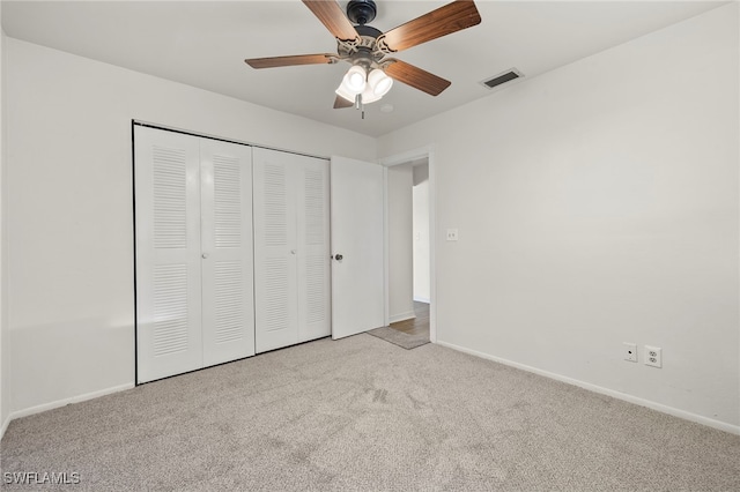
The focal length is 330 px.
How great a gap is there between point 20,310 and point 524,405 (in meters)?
3.21

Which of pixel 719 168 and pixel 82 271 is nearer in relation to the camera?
pixel 719 168

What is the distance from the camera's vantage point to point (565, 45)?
2143 mm

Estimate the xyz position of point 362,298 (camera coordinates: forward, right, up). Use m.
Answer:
(3.73, -0.09, -0.60)

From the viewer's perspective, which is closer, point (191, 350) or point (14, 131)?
point (14, 131)

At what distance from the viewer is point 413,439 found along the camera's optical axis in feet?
5.74

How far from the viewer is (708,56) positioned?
185 centimetres

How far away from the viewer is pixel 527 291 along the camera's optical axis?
2658 millimetres

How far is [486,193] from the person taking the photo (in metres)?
2.93

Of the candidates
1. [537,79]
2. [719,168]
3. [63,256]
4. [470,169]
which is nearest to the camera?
[719,168]

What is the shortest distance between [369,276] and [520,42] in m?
2.58

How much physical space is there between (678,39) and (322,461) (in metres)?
3.09

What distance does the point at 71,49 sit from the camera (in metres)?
2.13

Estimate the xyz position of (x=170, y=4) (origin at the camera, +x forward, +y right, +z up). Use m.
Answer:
(1.74, -1.06, 1.29)

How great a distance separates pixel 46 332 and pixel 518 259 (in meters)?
3.39

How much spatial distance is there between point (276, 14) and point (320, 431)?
2.34m

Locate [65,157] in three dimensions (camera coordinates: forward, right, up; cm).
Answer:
(217, -202, 59)

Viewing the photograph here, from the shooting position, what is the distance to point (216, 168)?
111 inches

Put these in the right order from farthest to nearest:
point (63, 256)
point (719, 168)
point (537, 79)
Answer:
point (537, 79)
point (63, 256)
point (719, 168)

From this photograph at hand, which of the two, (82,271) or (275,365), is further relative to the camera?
(275,365)

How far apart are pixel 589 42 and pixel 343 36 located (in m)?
1.66

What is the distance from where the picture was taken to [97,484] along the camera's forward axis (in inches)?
57.2

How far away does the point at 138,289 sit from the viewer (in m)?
2.44
